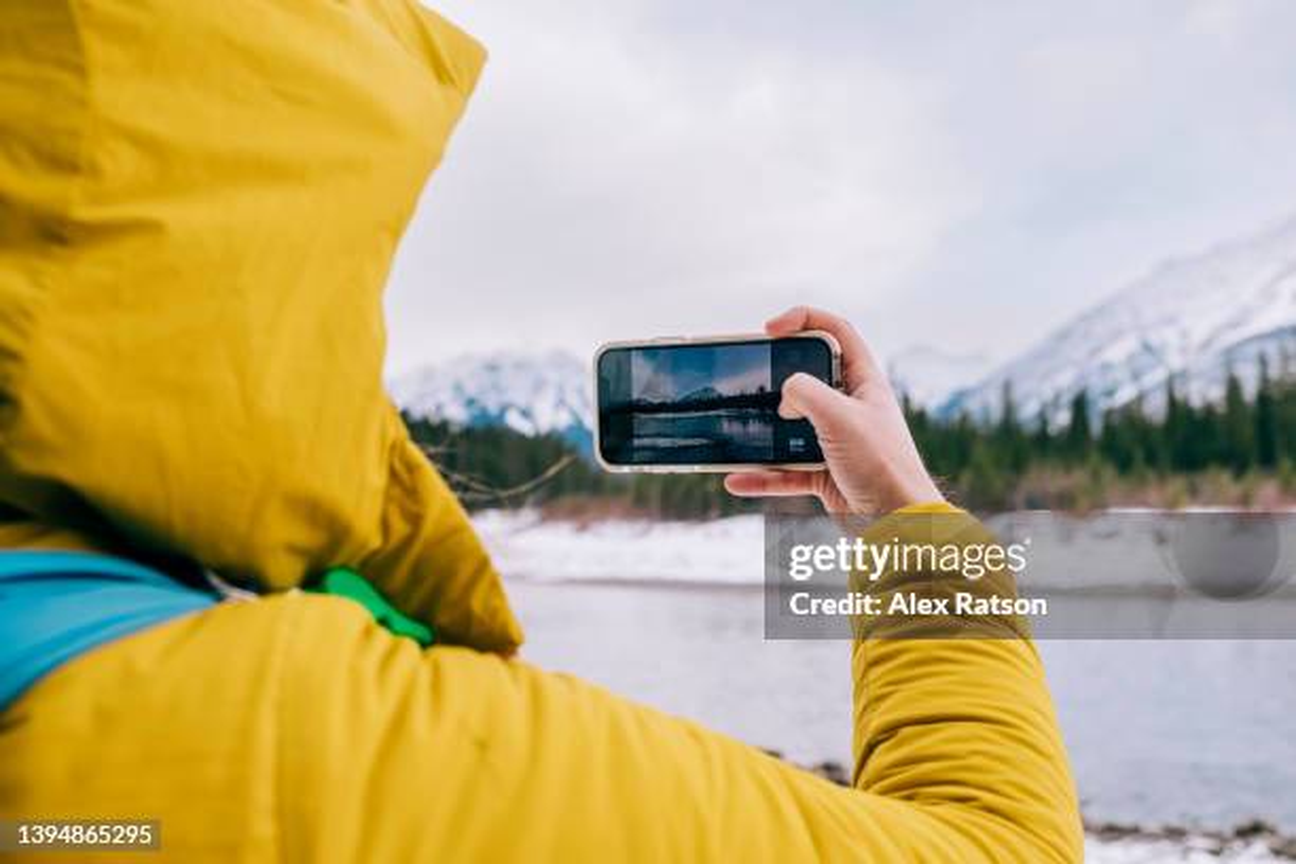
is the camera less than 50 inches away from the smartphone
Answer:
Yes.
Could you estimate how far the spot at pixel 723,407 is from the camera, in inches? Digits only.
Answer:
32.7
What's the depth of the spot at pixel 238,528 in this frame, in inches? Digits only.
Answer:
16.8
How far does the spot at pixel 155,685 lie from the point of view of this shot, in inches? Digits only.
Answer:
16.0
